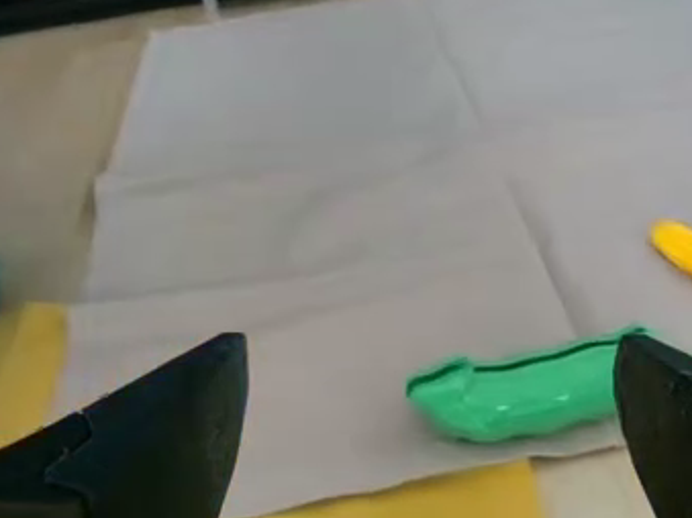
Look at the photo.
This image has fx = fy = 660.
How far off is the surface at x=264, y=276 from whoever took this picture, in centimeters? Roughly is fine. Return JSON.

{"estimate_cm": 33}

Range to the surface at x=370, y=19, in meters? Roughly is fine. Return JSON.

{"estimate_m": 0.53}

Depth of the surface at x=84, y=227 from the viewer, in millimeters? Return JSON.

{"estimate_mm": 384}

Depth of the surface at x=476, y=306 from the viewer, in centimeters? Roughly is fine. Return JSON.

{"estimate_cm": 30}

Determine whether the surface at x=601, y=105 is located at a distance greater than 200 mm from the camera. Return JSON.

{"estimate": true}

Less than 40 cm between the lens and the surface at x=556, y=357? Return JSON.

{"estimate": true}

